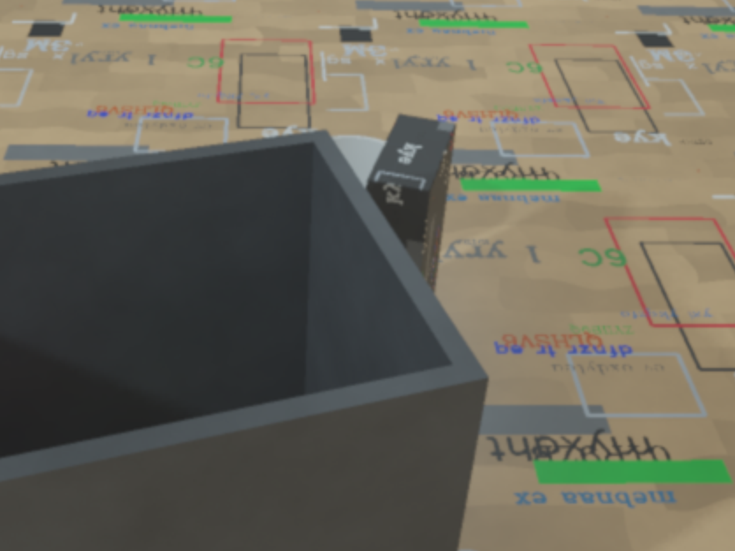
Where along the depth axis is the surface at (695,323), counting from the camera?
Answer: 80.5cm.
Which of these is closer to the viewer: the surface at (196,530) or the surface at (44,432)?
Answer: The surface at (196,530).
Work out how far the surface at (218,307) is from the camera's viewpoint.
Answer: 59.6cm.
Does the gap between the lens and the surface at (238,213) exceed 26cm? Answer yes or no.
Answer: Yes.
